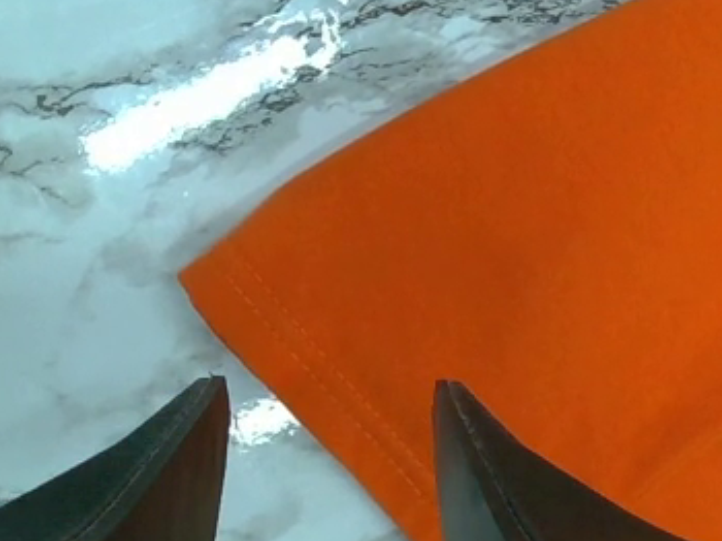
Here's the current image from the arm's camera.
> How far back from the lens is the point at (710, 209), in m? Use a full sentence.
The z-distance from the camera to the point at (710, 209) is 0.23 m.
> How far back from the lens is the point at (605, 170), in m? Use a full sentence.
The z-distance from the camera to the point at (605, 170) is 0.22 m.
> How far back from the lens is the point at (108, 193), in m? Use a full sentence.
The z-distance from the camera to the point at (108, 193) is 0.22 m.
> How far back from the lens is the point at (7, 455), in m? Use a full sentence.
The z-distance from the camera to the point at (7, 455) is 0.23 m.
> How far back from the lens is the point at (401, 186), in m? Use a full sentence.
The z-distance from the camera to the point at (401, 186) is 0.22 m.
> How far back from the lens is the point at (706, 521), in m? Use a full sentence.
The z-distance from the camera to the point at (706, 521) is 0.25 m.
